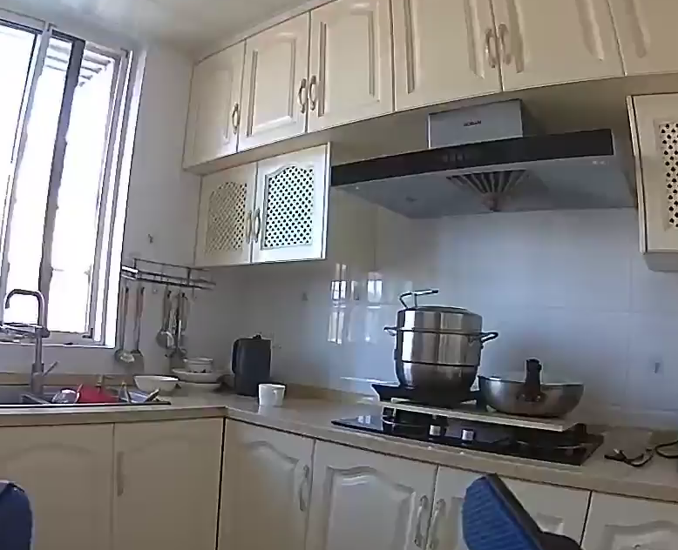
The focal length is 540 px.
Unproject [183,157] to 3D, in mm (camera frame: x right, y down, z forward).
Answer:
(-673, -536, 2284)

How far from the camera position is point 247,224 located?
211.4cm

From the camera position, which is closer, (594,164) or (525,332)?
(594,164)

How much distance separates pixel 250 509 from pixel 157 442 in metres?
0.357

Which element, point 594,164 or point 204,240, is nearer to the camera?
point 594,164

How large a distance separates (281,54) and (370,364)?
4.111ft

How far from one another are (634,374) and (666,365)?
0.104 m

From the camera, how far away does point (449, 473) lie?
3.740ft

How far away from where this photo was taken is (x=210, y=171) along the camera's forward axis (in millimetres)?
2273

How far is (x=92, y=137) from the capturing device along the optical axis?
2.056 m

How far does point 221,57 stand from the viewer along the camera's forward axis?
2.271m

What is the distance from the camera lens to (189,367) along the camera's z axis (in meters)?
2.091

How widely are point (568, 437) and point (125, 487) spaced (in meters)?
1.244

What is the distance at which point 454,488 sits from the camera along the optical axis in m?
1.125

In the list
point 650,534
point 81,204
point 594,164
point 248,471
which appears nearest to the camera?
point 650,534

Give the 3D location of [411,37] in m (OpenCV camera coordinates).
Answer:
(0.259, -0.771, 1.625)

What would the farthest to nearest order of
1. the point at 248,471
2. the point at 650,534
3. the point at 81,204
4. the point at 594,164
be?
the point at 81,204 → the point at 248,471 → the point at 594,164 → the point at 650,534

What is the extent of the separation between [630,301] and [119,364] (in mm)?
1823

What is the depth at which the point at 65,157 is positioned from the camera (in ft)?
6.386

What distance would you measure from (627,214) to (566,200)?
21.5 centimetres

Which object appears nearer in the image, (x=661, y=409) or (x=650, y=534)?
(x=650, y=534)

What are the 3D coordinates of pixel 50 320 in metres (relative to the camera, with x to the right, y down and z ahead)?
(-1.099, 0.158, 1.845)

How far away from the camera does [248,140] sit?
2.054 metres
